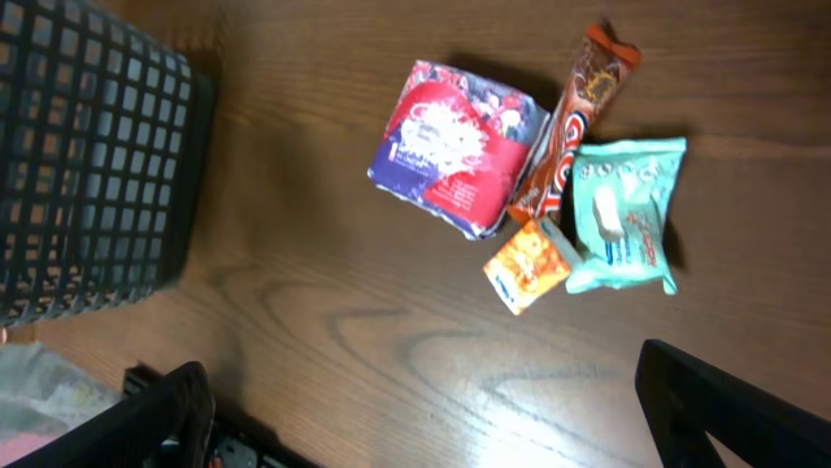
[INFO] est. length of the small orange packet at (530, 264): 7 centimetres
[INFO] the small orange packet at (530, 264) width, estimated: 5 centimetres
[INFO] the brown-red bar at (578, 117) → the teal packet at (627, 213) length: 9 centimetres
[INFO] the small orange packet at (530, 264) / the purple-and-red packet at (455, 148) distance: 11 centimetres
